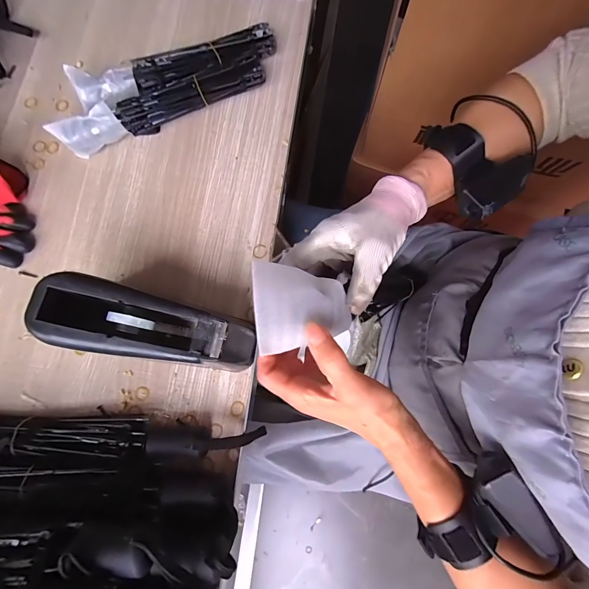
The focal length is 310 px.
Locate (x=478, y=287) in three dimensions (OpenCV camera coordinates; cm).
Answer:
(19.3, -0.7, 32.5)

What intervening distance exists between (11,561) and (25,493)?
0.081 metres

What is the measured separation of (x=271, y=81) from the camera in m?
0.451

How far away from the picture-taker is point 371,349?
1.365 feet

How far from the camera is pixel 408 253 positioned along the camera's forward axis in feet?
1.441

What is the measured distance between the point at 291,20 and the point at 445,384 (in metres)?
0.545

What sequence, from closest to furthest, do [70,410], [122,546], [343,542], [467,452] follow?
[122,546], [467,452], [70,410], [343,542]

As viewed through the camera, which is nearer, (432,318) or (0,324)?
(432,318)

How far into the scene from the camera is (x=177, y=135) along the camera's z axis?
440 mm

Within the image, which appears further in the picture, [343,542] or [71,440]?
[343,542]

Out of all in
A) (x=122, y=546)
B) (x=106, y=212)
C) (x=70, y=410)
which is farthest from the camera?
(x=106, y=212)

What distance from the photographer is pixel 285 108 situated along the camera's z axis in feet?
1.450

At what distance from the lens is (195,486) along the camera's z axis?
0.321m

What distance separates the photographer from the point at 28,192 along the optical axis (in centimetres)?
42.8

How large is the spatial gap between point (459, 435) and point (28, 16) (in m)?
0.815

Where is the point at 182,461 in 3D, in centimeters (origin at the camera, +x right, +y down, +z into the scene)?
(-12.2, 18.3, 34.1)

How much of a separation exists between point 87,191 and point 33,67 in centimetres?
22.3

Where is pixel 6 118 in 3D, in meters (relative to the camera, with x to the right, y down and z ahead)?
(-0.403, -0.246, 0.447)

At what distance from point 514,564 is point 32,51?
81.7 cm

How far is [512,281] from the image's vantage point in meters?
0.220

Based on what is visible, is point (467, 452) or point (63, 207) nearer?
point (467, 452)

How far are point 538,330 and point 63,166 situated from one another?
562mm

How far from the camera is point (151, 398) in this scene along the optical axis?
1.215 ft
